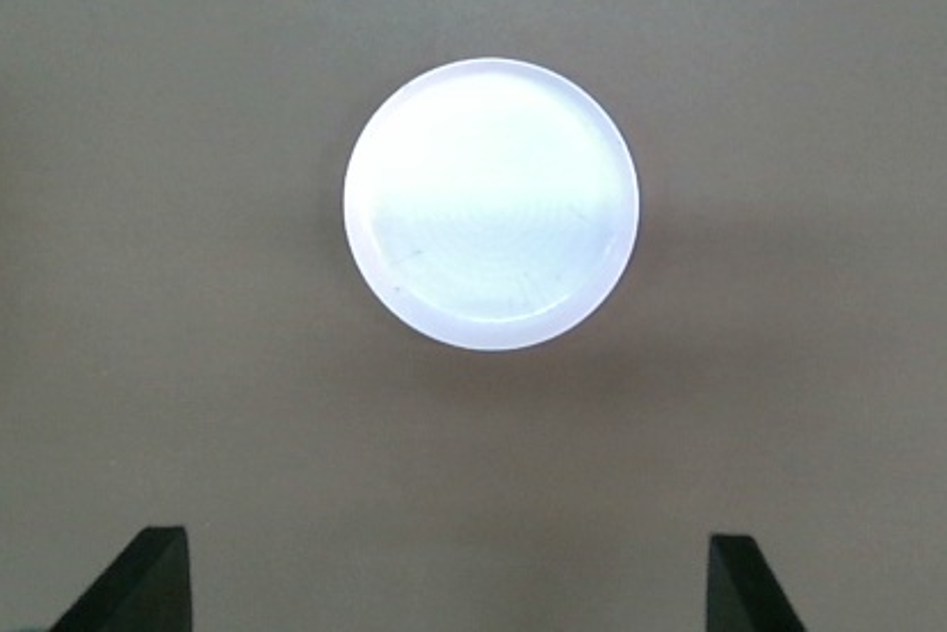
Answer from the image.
what in-plane offset gets the end effector aligned with the pale plate near x=491, y=206 in the wrist cam view
Report lengths in millimeters. Number only. Positive means left and up. [0, 30]
How far ahead along the tool axis is the pale plate near x=491, y=206 from the TCP? Report lengths in millimeters. Number only. 407
